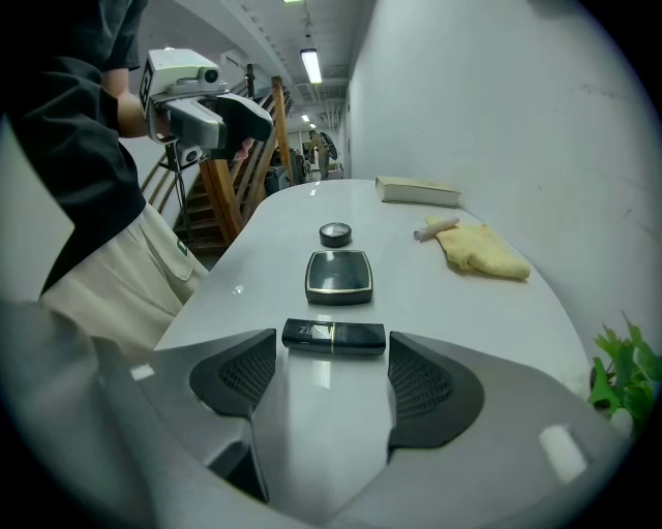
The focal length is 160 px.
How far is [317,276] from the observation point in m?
0.154

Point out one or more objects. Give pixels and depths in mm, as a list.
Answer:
- tube [334, 338]: 104 mm
- square compact [338, 276]: 153 mm

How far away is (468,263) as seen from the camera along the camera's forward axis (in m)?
0.160

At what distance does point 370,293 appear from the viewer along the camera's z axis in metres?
0.139

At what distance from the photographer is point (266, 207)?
1.351 ft

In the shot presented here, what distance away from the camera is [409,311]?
0.137 metres

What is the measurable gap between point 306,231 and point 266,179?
87.27 inches

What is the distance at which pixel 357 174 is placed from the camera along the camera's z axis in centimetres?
213.5

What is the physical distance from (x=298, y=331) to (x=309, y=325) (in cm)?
1.1

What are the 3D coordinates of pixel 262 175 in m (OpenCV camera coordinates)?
(-0.933, -1.113, 1.845)

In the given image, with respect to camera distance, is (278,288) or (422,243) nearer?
(278,288)

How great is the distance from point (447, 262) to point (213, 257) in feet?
6.633

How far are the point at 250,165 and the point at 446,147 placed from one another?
1.778 meters

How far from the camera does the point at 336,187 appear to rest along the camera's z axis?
54.3 cm

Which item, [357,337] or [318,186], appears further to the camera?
[318,186]

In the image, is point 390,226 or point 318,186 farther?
point 318,186

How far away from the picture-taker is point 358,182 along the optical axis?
0.607 meters

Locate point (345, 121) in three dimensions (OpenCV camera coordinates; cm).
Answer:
(33.6, -329.0, 303.3)
